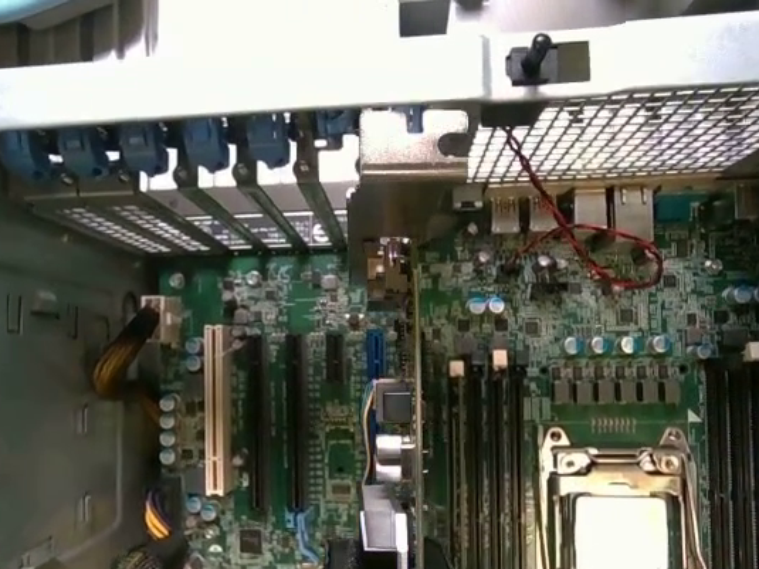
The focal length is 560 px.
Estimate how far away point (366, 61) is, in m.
0.137
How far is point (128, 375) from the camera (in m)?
0.274
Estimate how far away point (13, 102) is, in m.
0.146
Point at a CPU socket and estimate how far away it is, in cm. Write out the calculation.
Position in the image: (620, 554)
Opposite edges: (541, 534), (698, 534)
Size in pixels = 698 - 541 = 157 px
True size ≈ 7.5 cm
Distance = focal length · true size / size in pixels = 560 · 7.5 / 157 = 26.8 cm
